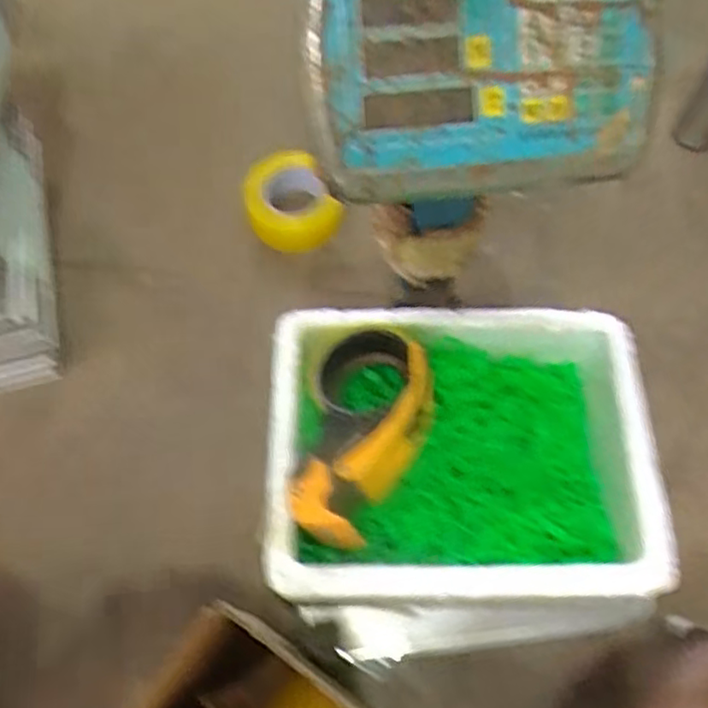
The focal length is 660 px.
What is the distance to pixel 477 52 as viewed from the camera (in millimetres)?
447

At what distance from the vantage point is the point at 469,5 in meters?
0.431

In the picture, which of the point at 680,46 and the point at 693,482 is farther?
the point at 693,482

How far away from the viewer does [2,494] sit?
756 millimetres

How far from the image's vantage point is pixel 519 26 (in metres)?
0.438

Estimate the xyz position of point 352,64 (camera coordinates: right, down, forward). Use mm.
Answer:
(-1, -189, 430)

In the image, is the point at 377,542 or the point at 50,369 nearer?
the point at 377,542

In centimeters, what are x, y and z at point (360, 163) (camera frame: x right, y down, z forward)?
(0.4, -13.0, 45.1)

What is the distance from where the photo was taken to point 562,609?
2.033ft

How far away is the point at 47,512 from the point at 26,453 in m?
0.081

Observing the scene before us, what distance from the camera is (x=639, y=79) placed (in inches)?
17.86

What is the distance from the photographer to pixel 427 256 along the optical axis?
0.632 m

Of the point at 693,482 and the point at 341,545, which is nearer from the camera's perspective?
the point at 341,545

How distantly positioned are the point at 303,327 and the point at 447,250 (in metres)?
0.170

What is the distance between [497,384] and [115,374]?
49.5 centimetres

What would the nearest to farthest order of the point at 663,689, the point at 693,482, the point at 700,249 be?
the point at 663,689, the point at 693,482, the point at 700,249

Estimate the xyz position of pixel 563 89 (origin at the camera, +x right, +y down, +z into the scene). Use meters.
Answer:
(0.144, -0.182, 0.453)

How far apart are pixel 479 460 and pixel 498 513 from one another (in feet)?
0.153

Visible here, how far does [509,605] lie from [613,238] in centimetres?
50.8

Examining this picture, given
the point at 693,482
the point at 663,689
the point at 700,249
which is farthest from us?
the point at 700,249

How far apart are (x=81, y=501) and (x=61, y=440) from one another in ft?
0.267

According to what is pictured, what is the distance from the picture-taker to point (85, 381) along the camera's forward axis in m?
0.837

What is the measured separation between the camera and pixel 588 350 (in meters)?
0.596
